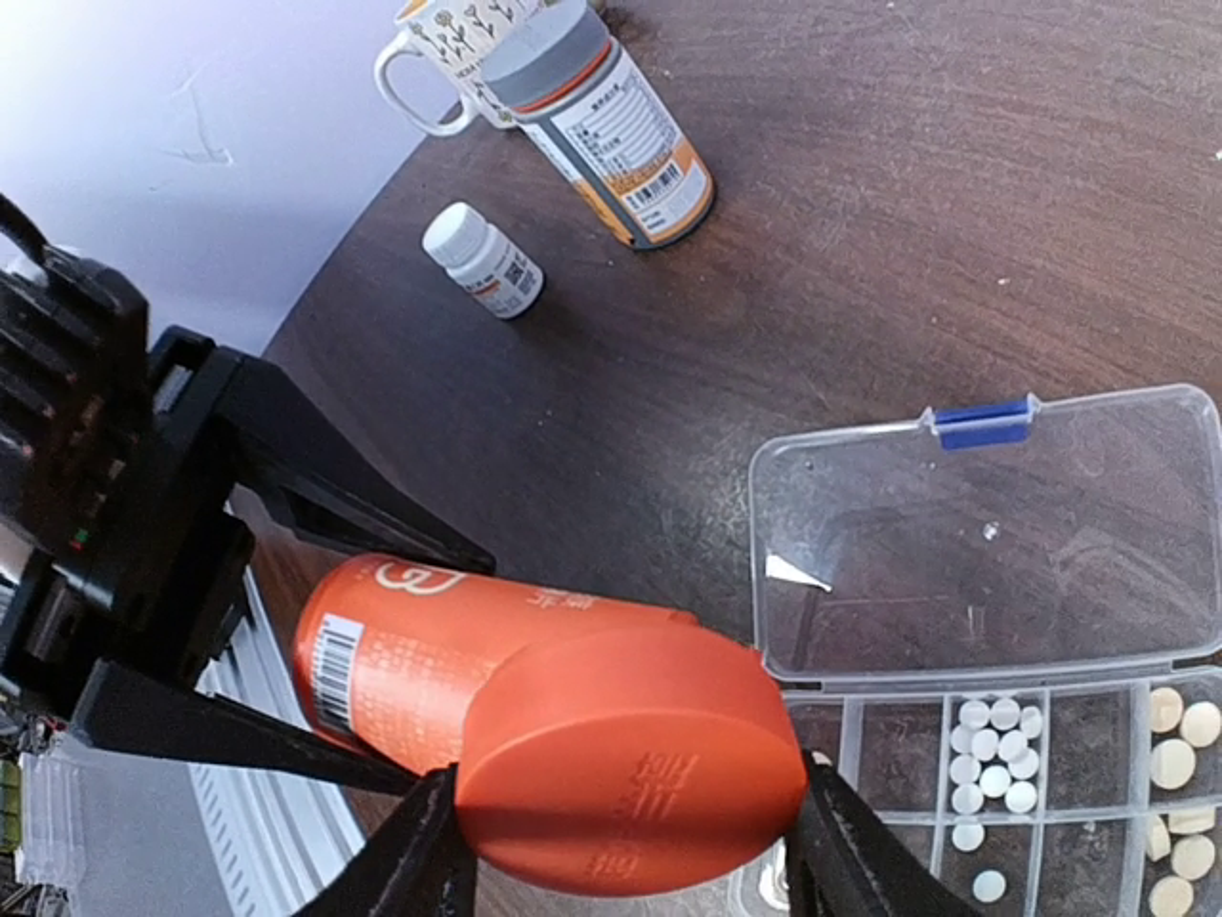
- Is the small white bottle at (464,243)'s width under 1.8 cm?
= no
- Please tell me the depth of the small white bottle at (464,243) as seen from the camera. [centimeters]
= 28.1
- The orange cap at (631,765) is how far from the camera? [centimeters]
= 7.4
- Measure how far the box at (1020,549) and the orange cap at (631,765) are from each other. [centimeters]
= 13.3
